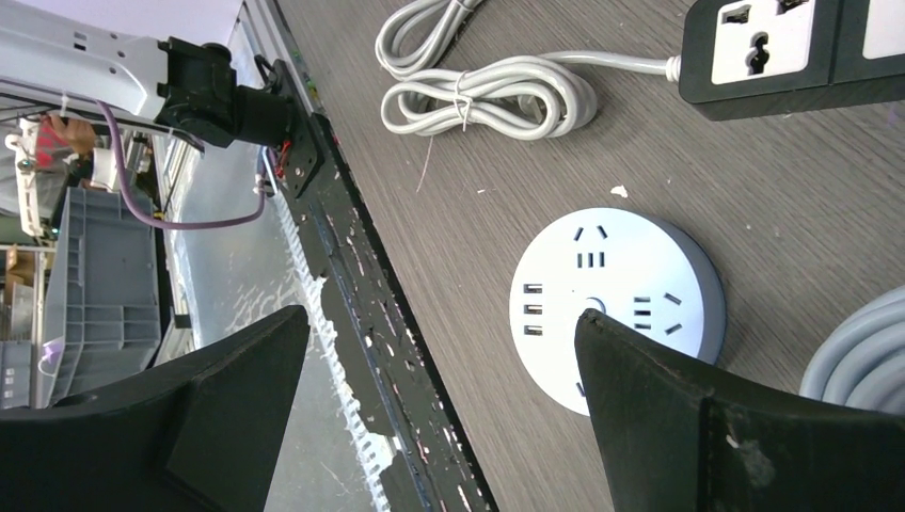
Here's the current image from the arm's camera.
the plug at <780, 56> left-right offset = 13.6 cm to the right
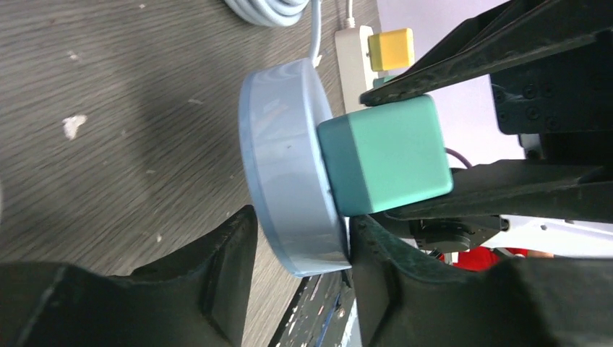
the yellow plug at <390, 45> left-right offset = 9.6 cm to the right
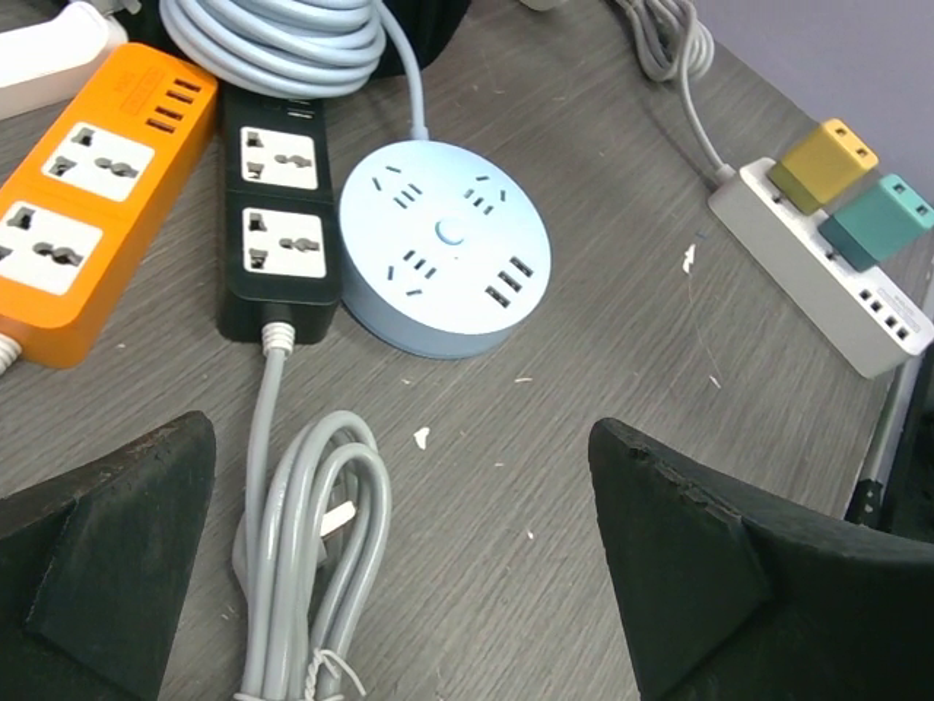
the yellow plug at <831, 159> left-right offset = 26.3 cm to the right
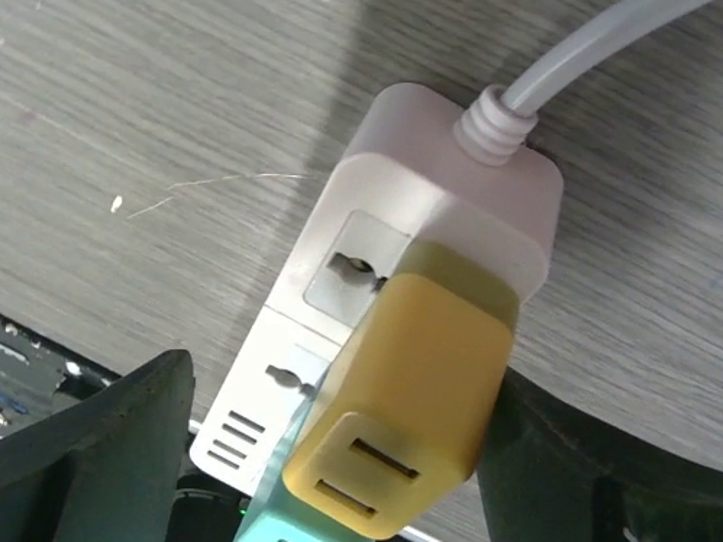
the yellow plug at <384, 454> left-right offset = 1.1 cm to the right
